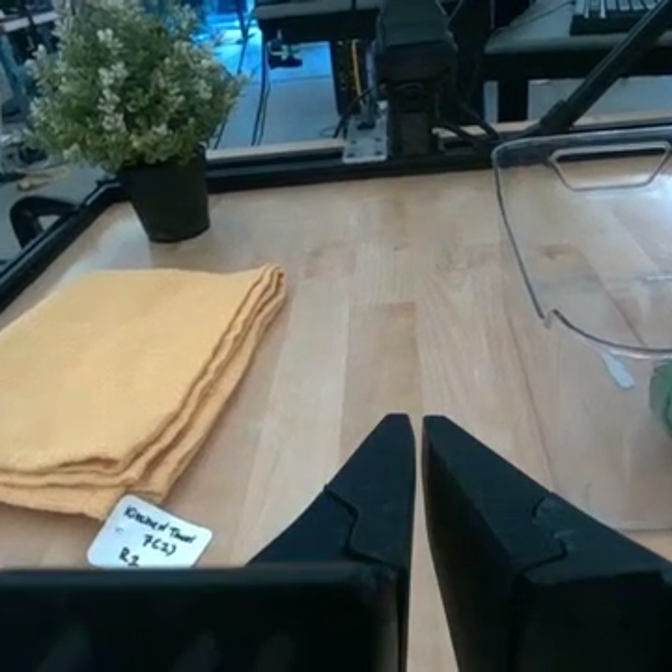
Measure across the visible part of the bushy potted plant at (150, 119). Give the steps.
Actual span ~ 14.0 cm
Edge pixels: (37, 92), (212, 134)
Span in pixels = sqrt((212 - 37)**2 + (134 - 92)**2) = 180 px
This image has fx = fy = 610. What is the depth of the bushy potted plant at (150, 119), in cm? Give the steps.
Depth = focal length * actual span / span in pixels = 610 * 14.0 / 180 = 47.4 cm
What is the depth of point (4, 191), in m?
3.326
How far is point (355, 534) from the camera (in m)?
0.064
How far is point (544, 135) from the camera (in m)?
0.671
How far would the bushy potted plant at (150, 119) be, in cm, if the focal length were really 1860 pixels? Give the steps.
Depth = focal length * actual span / span in pixels = 1860 * 14.0 / 180 = 144.7 cm
